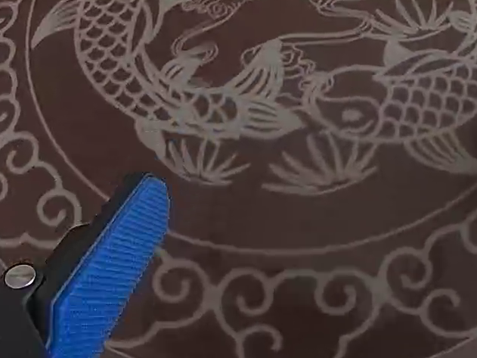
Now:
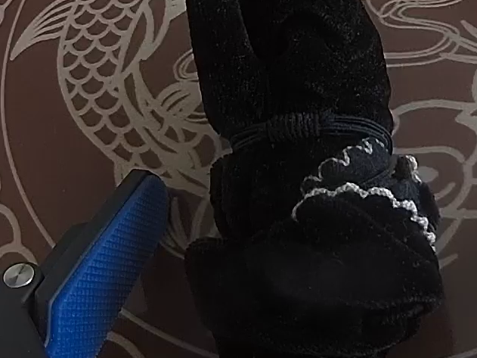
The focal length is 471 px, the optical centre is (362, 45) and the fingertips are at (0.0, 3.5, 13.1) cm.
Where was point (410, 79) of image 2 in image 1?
[339, 51]
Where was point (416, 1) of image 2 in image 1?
out of view
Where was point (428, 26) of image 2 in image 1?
[352, 14]
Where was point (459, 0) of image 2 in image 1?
out of view
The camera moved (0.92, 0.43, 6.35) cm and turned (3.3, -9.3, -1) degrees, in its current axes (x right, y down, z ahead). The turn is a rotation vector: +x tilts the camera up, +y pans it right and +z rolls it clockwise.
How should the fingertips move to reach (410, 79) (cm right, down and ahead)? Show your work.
Match in image 1: (339, 51)
Lens distortion: small
Corrected for the turn = (339, 51) rotated by (-3.3, 9.3, 1) degrees = (415, 79)
Parallax in x = 415 - 410 = 5 px, too small to triangulate
Depth ~ 14.0 cm
Right of the camera = (x - centre x) * depth / focal length = (410 - 362) * 14.0 / 471 = 1.4 cm
Down from the camera = (y - centre y) * depth / focal length = (79 - 45) * 14.0 / 471 = 1.0 cm
From the fingertips = (right, down, depth) - fingertips = (1.4, 1.0, 14.0) - (0.0, 3.5, 13.1) = (1.4, -2.5, 0.9) cm
Would closing now pinch that exact spot? no
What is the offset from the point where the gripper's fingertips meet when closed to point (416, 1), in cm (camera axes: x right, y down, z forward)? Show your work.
Match in image 1: out of view, so can't triangulate
Depth ~ 15.6 cm
Right of the camera = (x - centre x) * depth / focal length = (416 - 362) * 15.6 / 471 = 1.8 cm
Down from the camera = (y - centre y) * depth / focal length = (1 - 45) * 15.6 / 471 = -1.5 cm
From the fingertips = (right, down, depth) - fingertips = (1.8, -1.5, 15.6) - (0.0, 3.5, 13.1) = (1.8, -5.0, 2.5) cm
Would closing now pinch that exact spot? no
